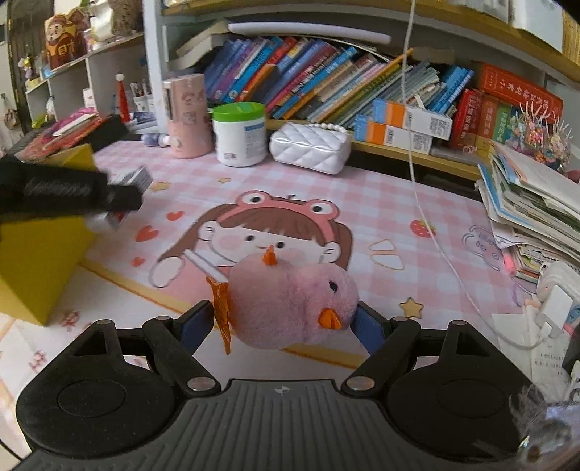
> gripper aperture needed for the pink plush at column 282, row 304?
Roughly 4.0cm.
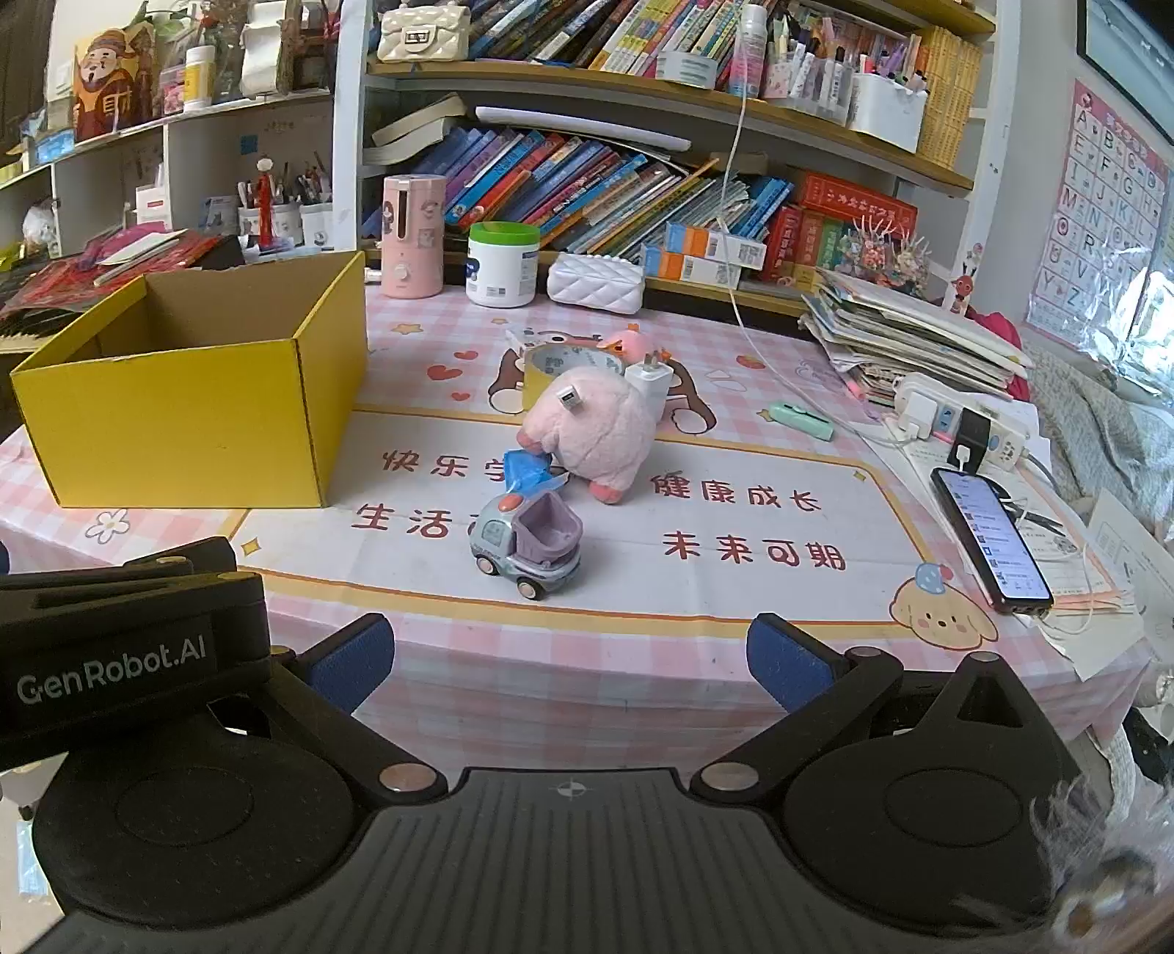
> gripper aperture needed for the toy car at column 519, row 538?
Roughly 6.2cm.
